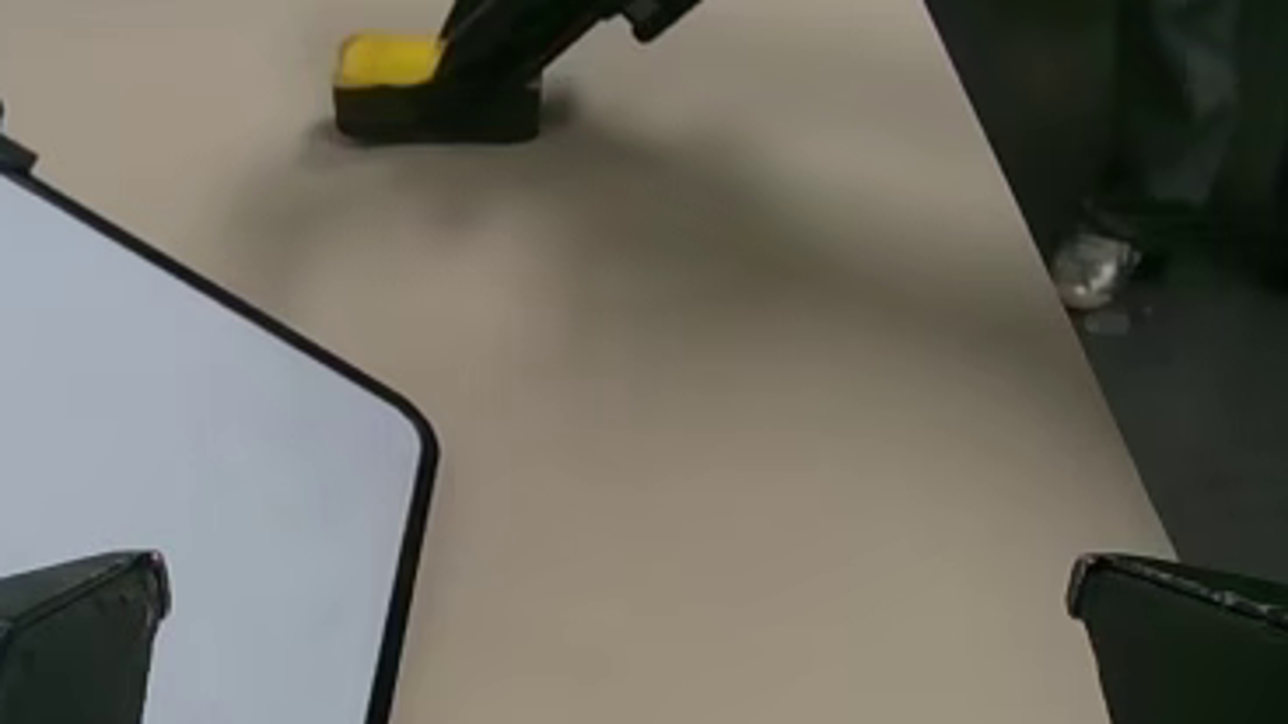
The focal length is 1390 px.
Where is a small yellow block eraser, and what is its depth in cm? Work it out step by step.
Location: (376, 57)
Edges: (341, 61), (439, 61)
Size in the image = 439 − 341 = 98 px
Real size ≈ 3.4 cm
Distance from the camera = focal length × real size / size in the image = 1390 × 3.4 / 98 = 48.2 cm
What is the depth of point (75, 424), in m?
0.26
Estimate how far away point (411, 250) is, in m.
0.40
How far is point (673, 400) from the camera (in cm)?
33.7
